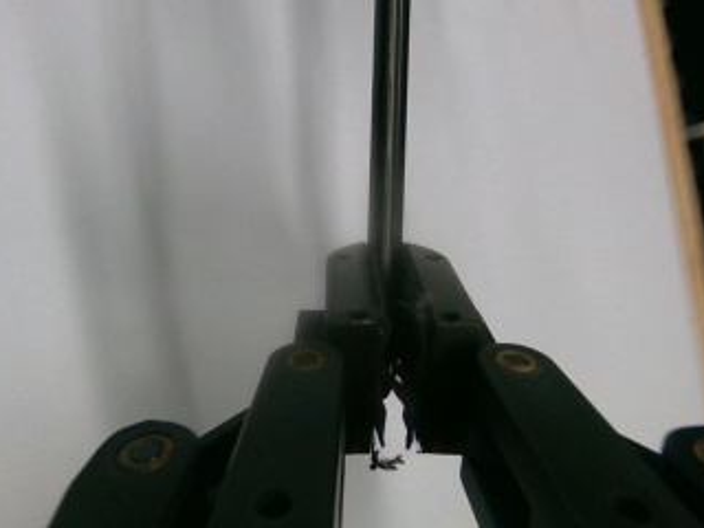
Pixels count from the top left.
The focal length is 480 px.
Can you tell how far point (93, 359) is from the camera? Depth: 13.4 cm.
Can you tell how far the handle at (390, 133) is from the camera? Depth: 9.5 cm.
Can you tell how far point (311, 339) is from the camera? Depth: 8.4 cm.
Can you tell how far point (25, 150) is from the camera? Depth: 12.8 cm.
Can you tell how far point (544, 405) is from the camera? Depth: 6.2 cm.
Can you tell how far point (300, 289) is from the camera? Depth: 17.4 cm.
